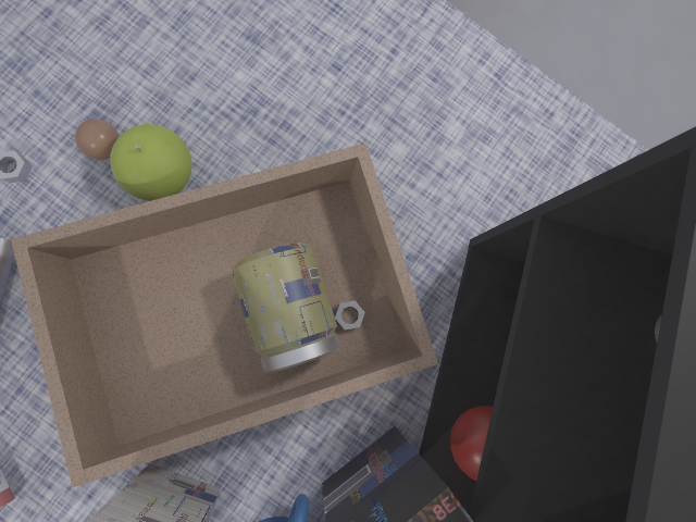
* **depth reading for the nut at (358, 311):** 461 mm.
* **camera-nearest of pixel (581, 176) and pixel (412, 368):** Pixel (412, 368).
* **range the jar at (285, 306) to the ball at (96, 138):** 237 mm.
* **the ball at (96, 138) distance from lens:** 439 mm.
